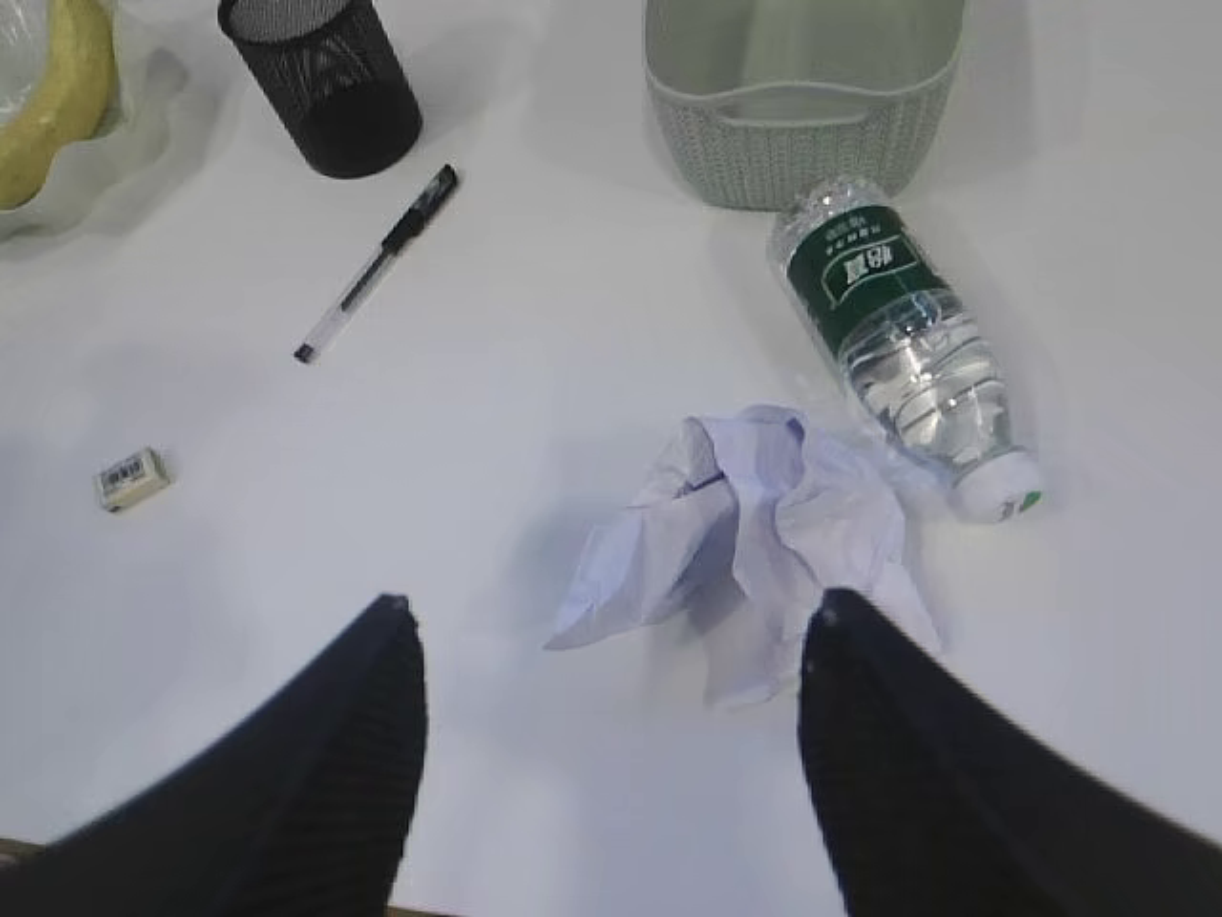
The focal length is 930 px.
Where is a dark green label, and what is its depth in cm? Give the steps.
Pixel: (863, 272)
Endpoints: (805, 304), (911, 240)
Size in pixels = sqrt((911 - 805)^2 + (304 - 240)^2) = 124 px
Real size: about 5.4 cm
Distance from the camera = focal length * real size / size in pixels = 930 * 5.4 / 124 = 40.5 cm
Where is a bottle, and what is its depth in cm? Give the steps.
Pixel: (900, 341)
Endpoints: (800, 200), (1024, 511)
Size in pixels = sqrt((1024 - 800)^2 + (511 - 200)^2) = 383 px
Real size: about 17.1 cm
Distance from the camera = focal length * real size / size in pixels = 930 * 17.1 / 383 = 41.5 cm
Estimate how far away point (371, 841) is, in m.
0.097
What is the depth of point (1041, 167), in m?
0.495
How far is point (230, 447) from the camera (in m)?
0.495
